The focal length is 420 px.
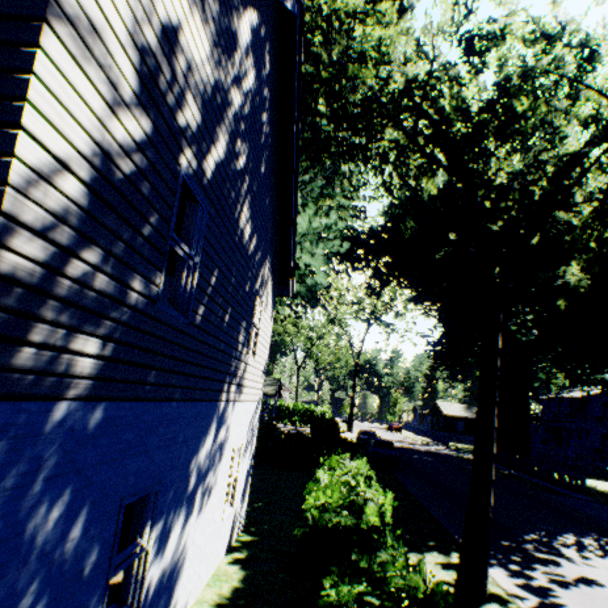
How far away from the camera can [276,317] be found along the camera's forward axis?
74.1 m

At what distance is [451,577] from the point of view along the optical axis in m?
9.25

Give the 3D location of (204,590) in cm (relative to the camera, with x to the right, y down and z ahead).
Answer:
(-187, 534, 726)

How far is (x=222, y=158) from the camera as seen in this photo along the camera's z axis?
6.14 metres

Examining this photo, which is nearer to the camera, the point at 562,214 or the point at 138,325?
the point at 138,325

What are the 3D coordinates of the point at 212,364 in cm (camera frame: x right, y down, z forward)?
(-147, 99, 656)

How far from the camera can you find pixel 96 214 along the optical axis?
10.5 ft

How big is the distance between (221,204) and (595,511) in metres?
24.9

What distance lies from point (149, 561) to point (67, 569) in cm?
184

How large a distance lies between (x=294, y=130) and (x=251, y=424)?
717 cm

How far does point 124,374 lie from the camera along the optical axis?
377cm

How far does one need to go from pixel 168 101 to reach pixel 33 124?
1990mm

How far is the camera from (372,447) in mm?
28396

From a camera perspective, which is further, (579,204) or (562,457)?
(562,457)

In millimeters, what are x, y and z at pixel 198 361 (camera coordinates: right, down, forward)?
(-1503, 848, 5896)

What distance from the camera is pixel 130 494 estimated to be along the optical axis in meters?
4.05

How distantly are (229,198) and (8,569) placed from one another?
5355 millimetres

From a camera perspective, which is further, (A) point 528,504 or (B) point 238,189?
(A) point 528,504

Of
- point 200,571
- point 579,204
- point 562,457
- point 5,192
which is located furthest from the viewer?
point 562,457

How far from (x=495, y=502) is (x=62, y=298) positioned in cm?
2257

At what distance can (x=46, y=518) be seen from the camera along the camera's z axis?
9.19 ft

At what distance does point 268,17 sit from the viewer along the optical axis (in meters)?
8.08

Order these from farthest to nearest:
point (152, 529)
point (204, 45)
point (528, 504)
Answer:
point (528, 504) > point (204, 45) > point (152, 529)
